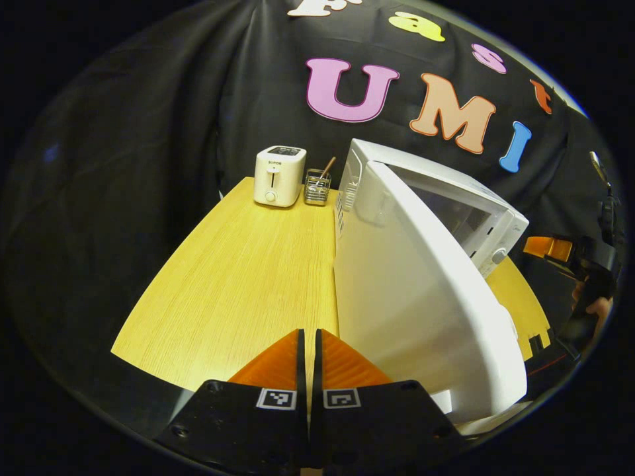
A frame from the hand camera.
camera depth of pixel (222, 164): 75.9 cm
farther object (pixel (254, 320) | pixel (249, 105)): Pixel (249, 105)
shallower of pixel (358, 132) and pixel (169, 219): Pixel (169, 219)
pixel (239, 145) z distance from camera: 71.9 cm
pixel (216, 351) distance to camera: 23.4 cm
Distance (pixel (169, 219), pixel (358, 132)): 71.9 cm
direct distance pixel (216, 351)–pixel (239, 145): 78.5 cm
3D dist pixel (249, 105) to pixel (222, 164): 29.6 cm
